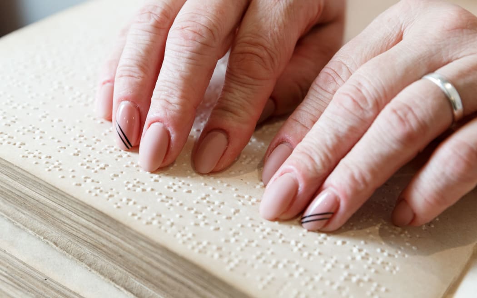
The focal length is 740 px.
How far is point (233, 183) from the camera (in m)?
0.28
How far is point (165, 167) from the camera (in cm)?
28.1
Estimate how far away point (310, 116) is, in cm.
28.2
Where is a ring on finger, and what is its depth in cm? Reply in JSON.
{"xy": [448, 93], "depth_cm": 25.1}
